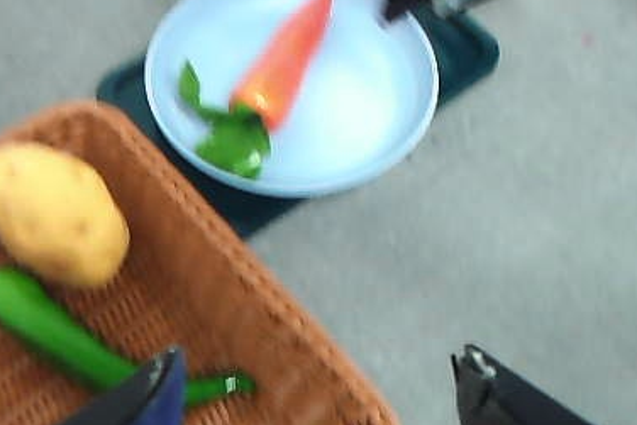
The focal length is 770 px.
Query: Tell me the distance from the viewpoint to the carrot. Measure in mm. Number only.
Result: 521
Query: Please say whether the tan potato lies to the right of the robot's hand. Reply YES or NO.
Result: NO
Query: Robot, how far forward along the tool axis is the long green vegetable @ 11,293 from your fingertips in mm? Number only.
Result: 269
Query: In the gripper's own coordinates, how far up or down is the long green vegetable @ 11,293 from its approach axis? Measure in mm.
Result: 116 down
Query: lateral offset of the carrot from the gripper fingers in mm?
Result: 36 to the left
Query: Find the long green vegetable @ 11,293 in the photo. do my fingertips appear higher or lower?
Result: lower
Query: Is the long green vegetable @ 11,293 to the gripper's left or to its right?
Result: left
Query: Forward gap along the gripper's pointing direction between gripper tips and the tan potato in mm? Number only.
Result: 277
